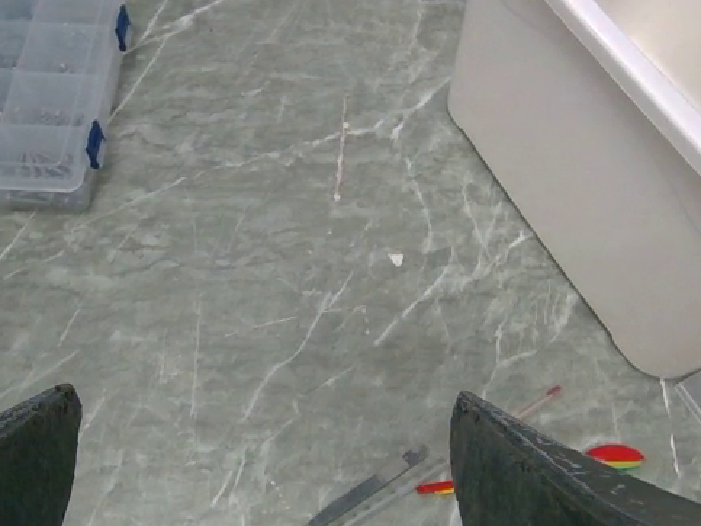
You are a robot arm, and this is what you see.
Compute the distance between the fingertips and the white bin at (687, 183). (Unit: cm)
Answer:
I estimate 26.7 cm.
